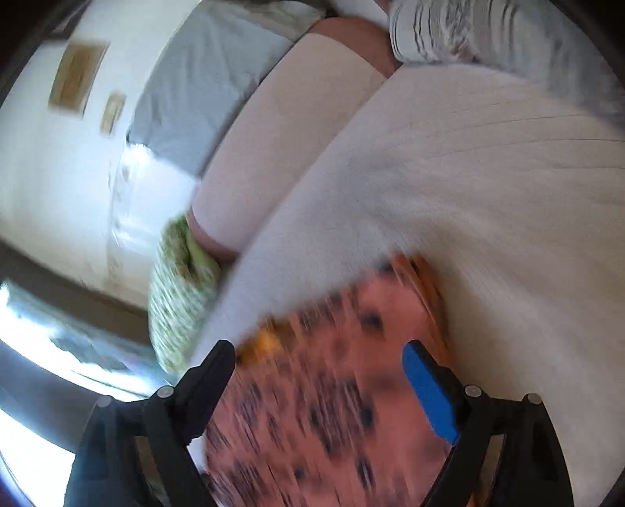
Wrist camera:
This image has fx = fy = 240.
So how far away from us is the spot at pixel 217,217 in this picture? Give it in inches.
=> 25.8 inches
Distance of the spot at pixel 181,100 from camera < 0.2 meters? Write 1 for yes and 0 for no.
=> 0
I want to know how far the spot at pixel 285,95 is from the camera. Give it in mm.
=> 447 millimeters
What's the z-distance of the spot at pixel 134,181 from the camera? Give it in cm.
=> 78.3 centimeters
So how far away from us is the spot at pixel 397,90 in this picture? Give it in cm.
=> 30.7 centimeters
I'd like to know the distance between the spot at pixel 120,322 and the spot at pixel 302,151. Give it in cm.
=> 142.2 centimeters
